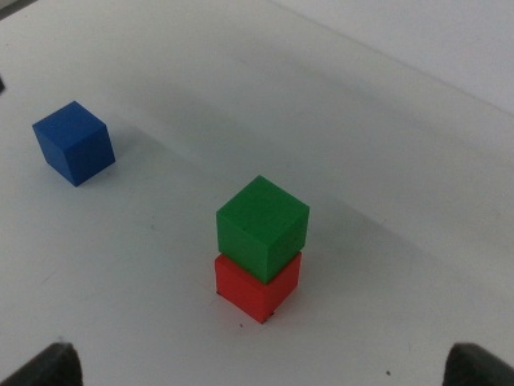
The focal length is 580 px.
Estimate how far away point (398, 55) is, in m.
0.672
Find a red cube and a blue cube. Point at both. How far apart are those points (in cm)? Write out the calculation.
Red cube: pixel (257, 288), depth ≈ 44.1 cm
Blue cube: pixel (74, 141), depth ≈ 53.8 cm
Difference across the image ≈ 20.5 cm
Depth difference = 53.8 - 44.1 = 9.7 cm
Straight-line distance = √(difference across the image² + depth difference²) = √(20.5² + 9.7²) = 22.7 cm
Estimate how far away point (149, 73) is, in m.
0.675
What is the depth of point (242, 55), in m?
0.695
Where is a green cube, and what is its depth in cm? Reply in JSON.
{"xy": [263, 226], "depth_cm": 40.5}
